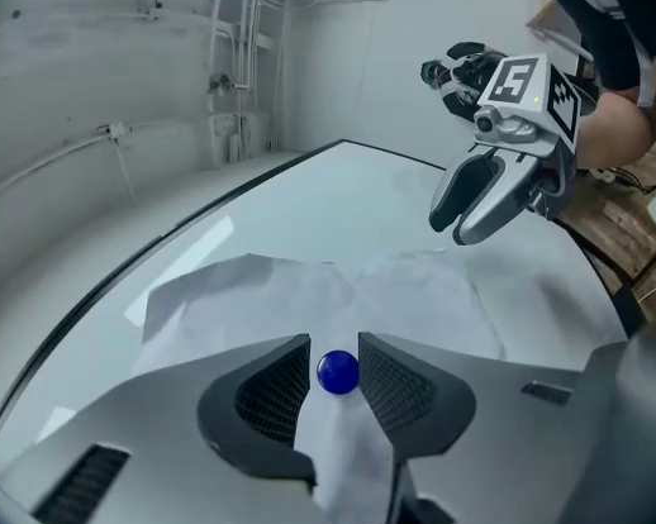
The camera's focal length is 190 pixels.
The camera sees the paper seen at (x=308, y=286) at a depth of 0.18m.
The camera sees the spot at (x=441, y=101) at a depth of 1.25m.
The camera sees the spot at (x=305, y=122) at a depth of 1.85m.
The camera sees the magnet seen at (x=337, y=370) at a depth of 0.13m.
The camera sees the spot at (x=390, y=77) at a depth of 1.28m.
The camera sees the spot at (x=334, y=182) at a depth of 0.33m.
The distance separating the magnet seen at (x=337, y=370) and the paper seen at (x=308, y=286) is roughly 0.08m.
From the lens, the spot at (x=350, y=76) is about 1.40m away.
